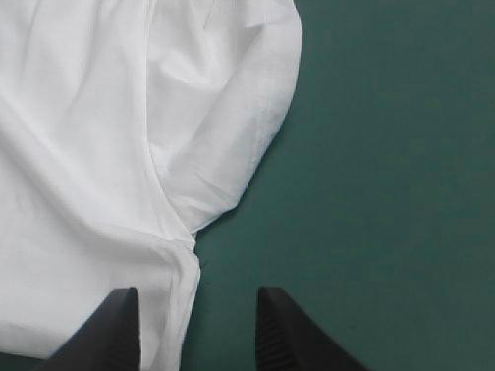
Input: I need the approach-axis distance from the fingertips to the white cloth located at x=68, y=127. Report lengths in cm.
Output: About 21.4 cm
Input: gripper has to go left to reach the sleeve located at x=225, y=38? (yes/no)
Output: No
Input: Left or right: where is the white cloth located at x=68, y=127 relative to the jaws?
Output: Left
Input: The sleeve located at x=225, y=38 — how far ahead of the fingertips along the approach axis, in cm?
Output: About 24.8 cm
